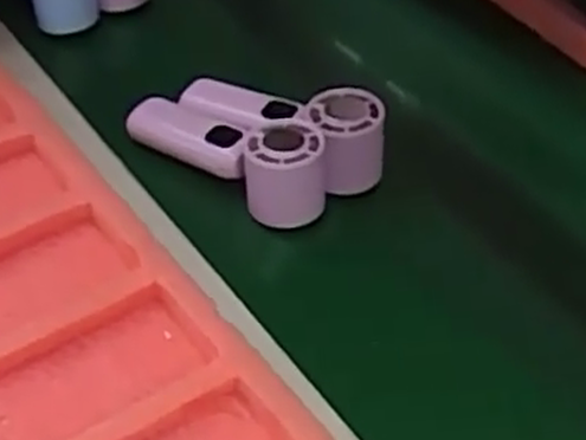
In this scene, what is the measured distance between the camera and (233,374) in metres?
0.519

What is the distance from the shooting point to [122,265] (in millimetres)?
571

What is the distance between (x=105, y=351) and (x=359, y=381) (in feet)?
0.702

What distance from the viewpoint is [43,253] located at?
590 mm

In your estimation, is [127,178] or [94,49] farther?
[94,49]

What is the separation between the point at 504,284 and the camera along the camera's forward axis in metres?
0.666

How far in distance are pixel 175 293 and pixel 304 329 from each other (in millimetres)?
173

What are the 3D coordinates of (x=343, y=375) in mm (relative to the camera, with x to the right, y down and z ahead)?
(36, 114, 690)

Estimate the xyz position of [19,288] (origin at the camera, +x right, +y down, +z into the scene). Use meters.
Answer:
(-0.168, 0.042, 0.562)

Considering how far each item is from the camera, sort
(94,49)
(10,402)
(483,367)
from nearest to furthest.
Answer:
(10,402), (483,367), (94,49)

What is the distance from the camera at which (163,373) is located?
1.721ft

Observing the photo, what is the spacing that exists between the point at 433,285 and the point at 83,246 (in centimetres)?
25.2

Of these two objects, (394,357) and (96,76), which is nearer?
(394,357)

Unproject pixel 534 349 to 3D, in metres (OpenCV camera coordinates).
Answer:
(0.158, 0.087, 0.645)

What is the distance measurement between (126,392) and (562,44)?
0.514m

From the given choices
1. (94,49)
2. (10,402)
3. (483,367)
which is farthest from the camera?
(94,49)

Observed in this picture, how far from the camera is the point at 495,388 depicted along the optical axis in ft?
2.135

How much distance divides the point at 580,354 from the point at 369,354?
0.466 feet

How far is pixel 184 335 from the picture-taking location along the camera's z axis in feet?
1.792

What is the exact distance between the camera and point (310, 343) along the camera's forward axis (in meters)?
0.693

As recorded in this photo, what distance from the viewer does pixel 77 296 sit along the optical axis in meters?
0.534

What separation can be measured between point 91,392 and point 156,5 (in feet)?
1.418
